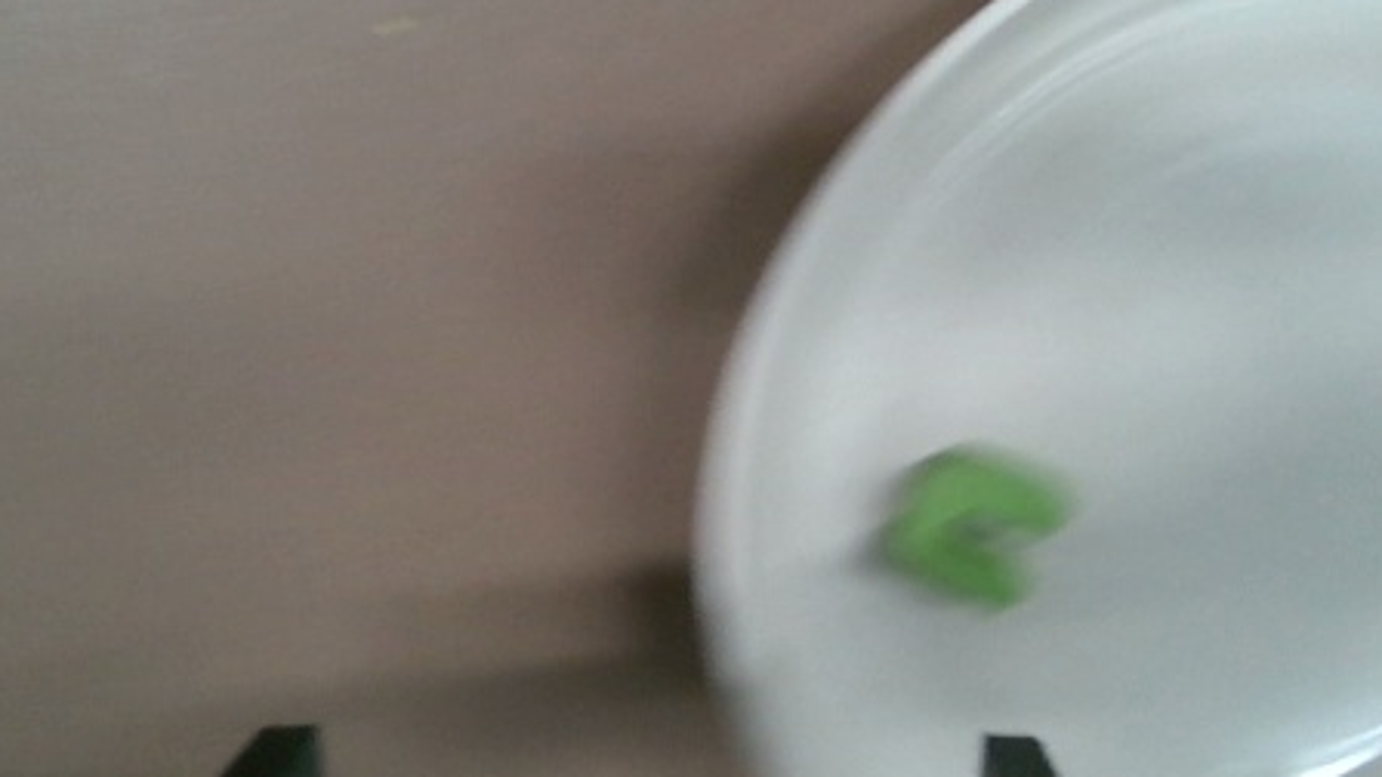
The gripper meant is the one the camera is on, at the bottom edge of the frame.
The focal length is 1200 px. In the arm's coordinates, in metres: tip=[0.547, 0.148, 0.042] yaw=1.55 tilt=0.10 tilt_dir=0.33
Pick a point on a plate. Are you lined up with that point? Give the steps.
Plate: at (1290, 223)
Where the gripper would land: (665, 617)
Gap right in the image ≈ 0.103 m
Gap up in the image ≈ 0.069 m
Image right, in the arm's axes = (cos(yaw), sin(yaw)) = (cos(1.55), sin(1.55)) = (0.021, 1.000)
Image up, in the arm's axes = (-sin(yaw), cos(yaw)) = (-1.000, 0.021)
Move = gap right * image right + gap up * image up = 0.103 * (0.021, 1.000) + 0.069 * (-1.000, 0.021) = (-0.067, 0.104) m
Target = tip + move = (0.547, 0.148) + (-0.067, 0.104) = (0.480, 0.252) m
Distance to move = sqrt((-0.067)^2 + 0.104^2) = 0.124 m
Lined up (within 0.02 m)? 0.124 >= 0.02, so no
